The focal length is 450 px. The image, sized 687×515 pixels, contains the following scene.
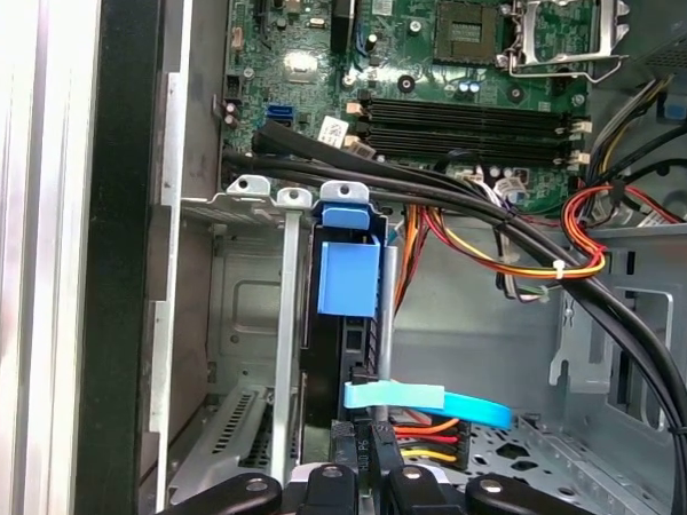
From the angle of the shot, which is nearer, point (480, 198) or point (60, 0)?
point (480, 198)

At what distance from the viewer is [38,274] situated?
1.013 ft

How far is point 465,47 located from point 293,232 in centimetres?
21.6

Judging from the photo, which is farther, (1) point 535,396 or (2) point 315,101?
(1) point 535,396

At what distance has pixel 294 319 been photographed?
0.167m

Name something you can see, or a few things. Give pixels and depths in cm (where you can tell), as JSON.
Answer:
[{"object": "light-blue data cable", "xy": [427, 398]}, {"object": "blue carrier", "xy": [348, 277], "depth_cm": 16.3}]

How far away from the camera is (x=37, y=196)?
0.308 metres

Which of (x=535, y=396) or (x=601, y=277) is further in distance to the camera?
(x=535, y=396)

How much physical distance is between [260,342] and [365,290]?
0.171 metres

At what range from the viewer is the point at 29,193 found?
30.8cm

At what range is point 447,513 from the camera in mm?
89

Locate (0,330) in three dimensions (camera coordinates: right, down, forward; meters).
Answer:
(-0.240, 0.051, 0.308)

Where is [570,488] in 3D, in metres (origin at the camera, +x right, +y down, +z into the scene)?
(0.118, 0.120, 0.233)

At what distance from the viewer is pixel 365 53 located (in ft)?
0.971

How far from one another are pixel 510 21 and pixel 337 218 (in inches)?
9.36

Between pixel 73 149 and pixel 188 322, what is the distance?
0.159 m

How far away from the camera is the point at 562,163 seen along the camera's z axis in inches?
12.00

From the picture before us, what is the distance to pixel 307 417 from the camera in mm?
167
